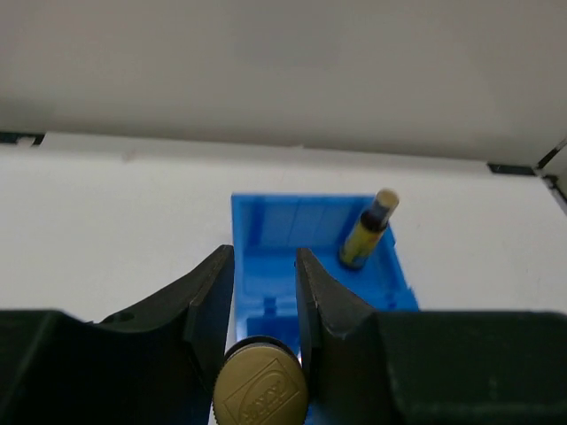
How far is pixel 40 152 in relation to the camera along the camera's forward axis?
59.1cm

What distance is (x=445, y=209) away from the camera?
2.080 ft

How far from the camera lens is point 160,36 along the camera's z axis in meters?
0.514

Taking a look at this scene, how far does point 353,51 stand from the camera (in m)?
0.546

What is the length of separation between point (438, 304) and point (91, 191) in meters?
0.566

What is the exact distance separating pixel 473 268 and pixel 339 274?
23.0 centimetres

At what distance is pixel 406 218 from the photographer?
608 mm

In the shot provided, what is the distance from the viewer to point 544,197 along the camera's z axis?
0.689 meters

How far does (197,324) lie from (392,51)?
1.919ft

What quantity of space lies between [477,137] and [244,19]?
512 millimetres

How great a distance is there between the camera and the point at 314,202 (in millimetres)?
459

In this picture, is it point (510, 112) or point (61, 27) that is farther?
point (510, 112)

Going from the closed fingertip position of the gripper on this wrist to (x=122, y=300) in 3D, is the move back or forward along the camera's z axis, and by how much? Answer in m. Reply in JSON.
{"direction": "forward", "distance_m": 0.307}

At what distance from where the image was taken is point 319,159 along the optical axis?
669 millimetres

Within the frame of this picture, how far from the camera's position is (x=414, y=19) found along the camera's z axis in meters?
0.510

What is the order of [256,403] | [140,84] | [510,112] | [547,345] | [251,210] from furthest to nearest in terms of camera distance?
1. [510,112]
2. [140,84]
3. [251,210]
4. [256,403]
5. [547,345]

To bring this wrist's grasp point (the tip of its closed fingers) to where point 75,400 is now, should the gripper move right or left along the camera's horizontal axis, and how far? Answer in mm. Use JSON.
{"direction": "left", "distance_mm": 19}

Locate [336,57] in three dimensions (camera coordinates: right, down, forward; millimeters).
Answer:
(95, -252, 553)

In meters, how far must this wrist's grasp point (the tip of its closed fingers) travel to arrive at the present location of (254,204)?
0.300

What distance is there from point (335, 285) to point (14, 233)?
559 millimetres

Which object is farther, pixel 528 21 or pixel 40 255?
pixel 528 21

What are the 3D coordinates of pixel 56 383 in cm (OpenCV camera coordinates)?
(-2.4, 1.8, 3.7)

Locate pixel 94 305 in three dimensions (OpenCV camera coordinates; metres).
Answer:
(-0.237, 0.116, 0.449)

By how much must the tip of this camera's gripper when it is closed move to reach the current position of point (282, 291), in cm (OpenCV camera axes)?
(1.3, 9.1, 34.3)

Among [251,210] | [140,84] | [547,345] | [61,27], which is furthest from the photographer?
[140,84]

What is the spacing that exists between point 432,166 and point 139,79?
0.570 meters

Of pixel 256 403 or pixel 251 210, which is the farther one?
pixel 251 210
